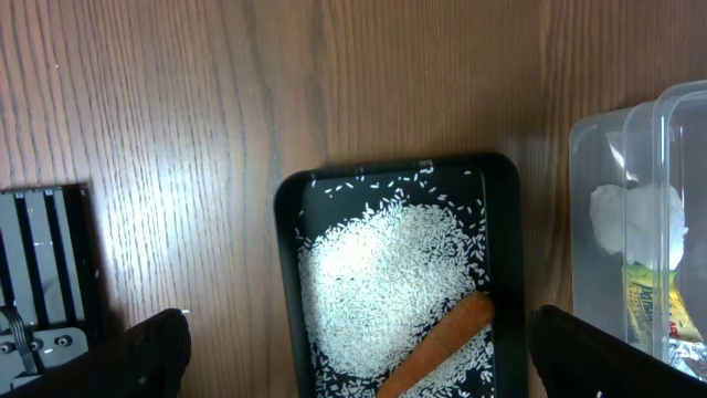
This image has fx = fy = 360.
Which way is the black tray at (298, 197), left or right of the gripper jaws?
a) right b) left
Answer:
b)
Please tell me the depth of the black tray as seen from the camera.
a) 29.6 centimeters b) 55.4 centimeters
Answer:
a)
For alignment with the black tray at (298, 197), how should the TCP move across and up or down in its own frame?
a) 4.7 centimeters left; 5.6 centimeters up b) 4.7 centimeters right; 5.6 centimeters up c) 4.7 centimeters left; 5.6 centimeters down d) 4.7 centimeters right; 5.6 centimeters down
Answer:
c)
